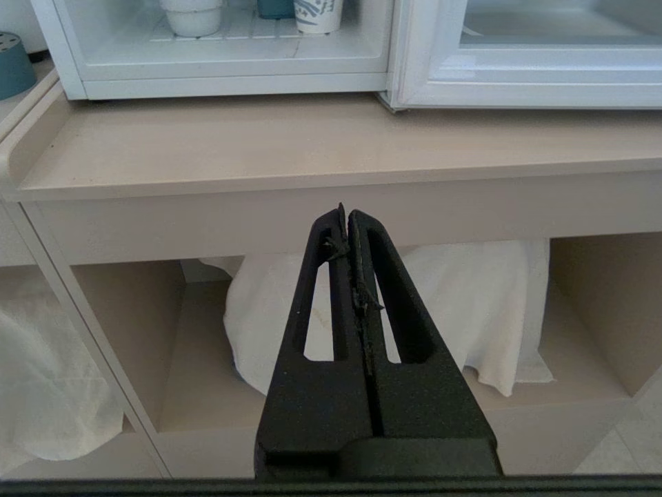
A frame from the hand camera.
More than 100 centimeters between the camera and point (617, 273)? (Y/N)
N.
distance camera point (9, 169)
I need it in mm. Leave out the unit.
369
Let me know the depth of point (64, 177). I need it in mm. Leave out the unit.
389
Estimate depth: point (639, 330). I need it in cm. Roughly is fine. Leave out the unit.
76
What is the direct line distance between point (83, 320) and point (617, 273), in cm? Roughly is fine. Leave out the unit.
83
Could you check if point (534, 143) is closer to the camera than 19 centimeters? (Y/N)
N.
